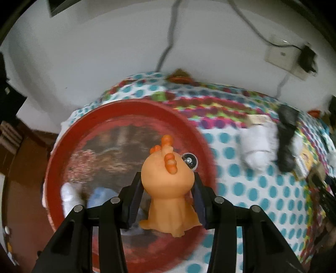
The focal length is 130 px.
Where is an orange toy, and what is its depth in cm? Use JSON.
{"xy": [168, 184], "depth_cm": 8.9}
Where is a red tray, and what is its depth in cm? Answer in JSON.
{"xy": [185, 130], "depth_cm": 22.5}
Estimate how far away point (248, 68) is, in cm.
25.6
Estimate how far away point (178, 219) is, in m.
0.084
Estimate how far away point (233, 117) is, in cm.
26.3
